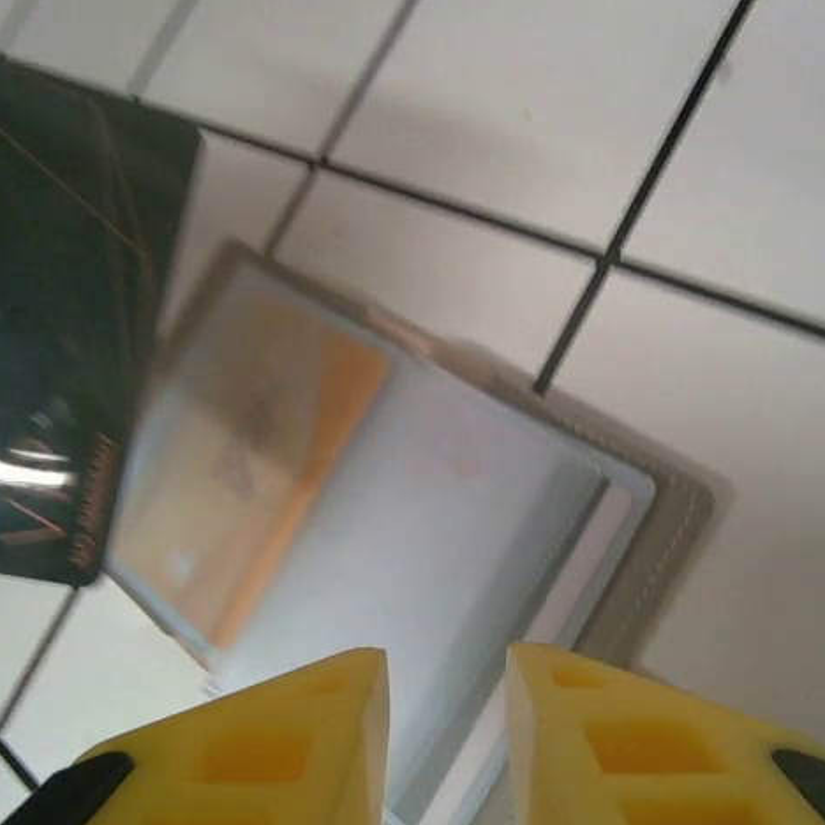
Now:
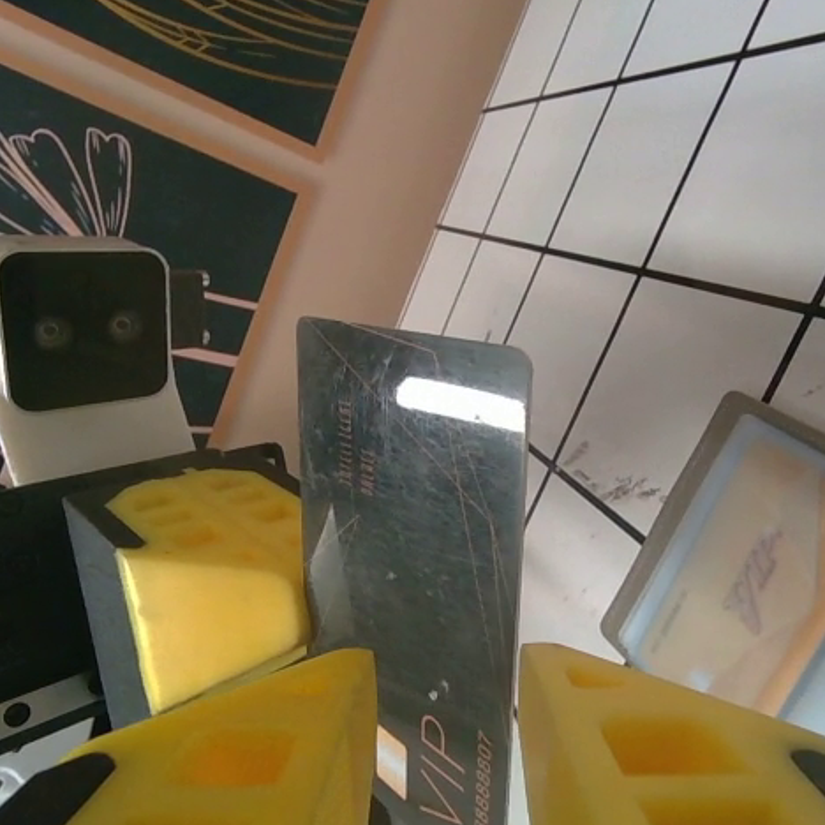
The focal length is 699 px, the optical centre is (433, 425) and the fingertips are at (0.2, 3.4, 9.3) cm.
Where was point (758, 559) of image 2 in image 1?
[253, 418]
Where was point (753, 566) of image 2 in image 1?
[247, 426]
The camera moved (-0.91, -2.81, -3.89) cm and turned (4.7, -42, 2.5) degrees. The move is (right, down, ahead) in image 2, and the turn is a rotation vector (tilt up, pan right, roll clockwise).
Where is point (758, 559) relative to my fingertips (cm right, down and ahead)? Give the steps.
Same point in image 1: (253, 418)
Lens distortion: small
Corrected for the turn = (253, 418) rotated by (-4.7, 42, -2.5) degrees = (800, 476)
Disparity in y = 476 - 559 = -83 px
Pixels from centre = 476 - 425 = 51 px
Depth = (focal length × move down - pixels from centre × move ahead) / disparity = (699 × (-2.81) - 51 × (-3.89)) / (-83) = (-1964.19 - (-198.39)) / (-83) = -1765.8 / (-83) = 21.3 cm
Right of the camera = (x - centre x) × depth / focal length = (758 - 433) × 21.3 / 699 = 9.9 cm
Down from the camera = (y - centre y) × depth / focal length = (559 - 425) × 21.3 / 699 = 4.1 cm
Offset = (right, down, depth) - fingertips = (9.9, 4.1, 21.3) - (0.2, 3.4, 9.3) = (9.7, 0.7, 12.0) cm
Would closing now pinch that exact spot? no
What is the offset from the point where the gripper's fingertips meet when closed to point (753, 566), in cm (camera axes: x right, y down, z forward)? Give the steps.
Same point in image 1: (247, 426)
Lens distortion: small
Corrected for the turn = (247, 426) rotated by (-4.7, 42, -2.5) degrees = (793, 485)
Disparity in y = 485 - 566 = -81 px
Pixels from centre = 485 - 425 = 60 px
Depth = (focal length × move down - pixels from centre × move ahead) / disparity = (699 × (-2.81) - 60 × (-3.89)) / (-81) = (-1964.19 - (-233.4)) / (-81) = -1730.79 / (-81) = 21.4 cm
Right of the camera = (x - centre x) × depth / focal length = (753 - 433) × 21.4 / 699 = 9.8 cm
Down from the camera = (y - centre y) × depth / focal length = (566 - 425) × 21.4 / 699 = 4.3 cm
Offset = (right, down, depth) - fingertips = (9.8, 4.3, 21.4) - (0.2, 3.4, 9.3) = (9.6, 0.9, 12.1) cm
Would closing now pinch that exact spot? no
